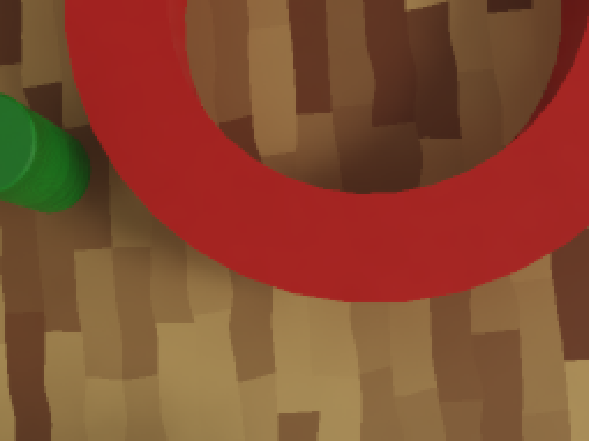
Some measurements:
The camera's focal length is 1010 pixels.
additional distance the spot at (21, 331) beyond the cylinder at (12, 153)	4 centimeters
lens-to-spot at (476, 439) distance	21 centimeters
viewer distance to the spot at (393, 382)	21 centimeters
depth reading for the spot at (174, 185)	19 centimeters
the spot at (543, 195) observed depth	19 centimeters
